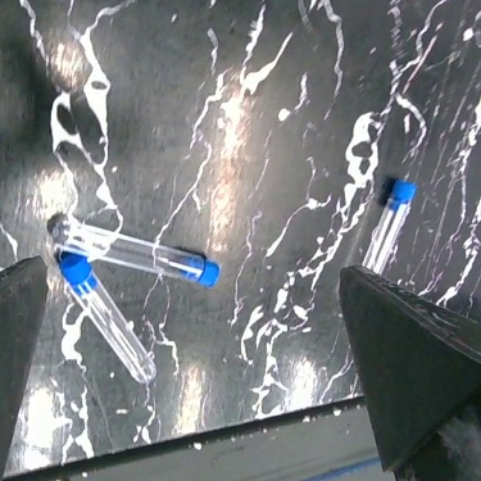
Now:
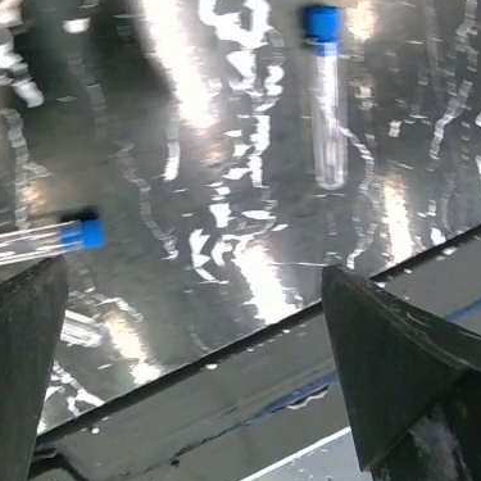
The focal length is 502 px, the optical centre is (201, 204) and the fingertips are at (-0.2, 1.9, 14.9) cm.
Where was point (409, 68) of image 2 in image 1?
[420, 246]
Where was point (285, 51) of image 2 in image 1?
[371, 199]
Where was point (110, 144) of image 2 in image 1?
[253, 208]
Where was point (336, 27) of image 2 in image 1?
[409, 197]
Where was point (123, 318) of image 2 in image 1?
[167, 366]
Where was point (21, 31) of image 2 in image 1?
[251, 98]
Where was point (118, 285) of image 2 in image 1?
[182, 330]
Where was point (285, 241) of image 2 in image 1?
[303, 343]
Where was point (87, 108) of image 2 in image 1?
[257, 174]
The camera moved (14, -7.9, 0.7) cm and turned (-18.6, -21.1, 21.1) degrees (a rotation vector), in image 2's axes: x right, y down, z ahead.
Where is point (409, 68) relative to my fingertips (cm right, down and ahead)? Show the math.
In image 1: (420, 246)
Lens distortion: small
Without the rotation = (420, 246) rotated by (18.6, 21.1, -21.1) degrees = (684, -87)
Parallax in x = 684 - 409 = 275 px
Pixels from centre = 684 - 201 = 483 px
Depth = (focal length × move right - pixels from centre × move ahead) / parallax = (502 × 14 - 483 × 0.7) / 275 = (7028 - 338.1) / 275 = 6689.9 / 275 = 24.3 cm
Right of the camera ≈ 10.2 cm
Down from the camera ≈ -6.7 cm
From the fingertips = (right, down, depth) - fingertips = (10.2, -6.7, 24.3) - (-0.2, 1.9, 14.9) = (10.4, -8.6, 9.4) cm
Between the fingers? no
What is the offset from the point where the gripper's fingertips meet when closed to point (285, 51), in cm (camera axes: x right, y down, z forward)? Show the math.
In image 1: (371, 199)
Lens distortion: small
Without the rotation = (371, 199) rotated by (18.6, 21.1, -21.1) degrees = (591, -117)
Parallax in x = 591 - 285 = 306 px
Pixels from centre = 591 - 201 = 390 px
Depth = (focal length × move right - pixels from centre × move ahead) / parallax = (502 × 14 - 390 × 0.7) / 306 = (7028 - 273) / 306 = 6755 / 306 = 22.1 cm
Right of the camera = (x - centre x) × depth / focal length = (285 - 201) × 22.1 / 502 = 3.7 cm
Down from the camera = (y - centre y) × depth / focal length = (51 - 204) × 22.1 / 502 = -6.7 cm
From the fingertips = (right, down, depth) - fingertips = (3.7, -6.7, 22.1) - (-0.2, 1.9, 14.9) = (3.9, -8.6, 7.2) cm
Between the fingers? no
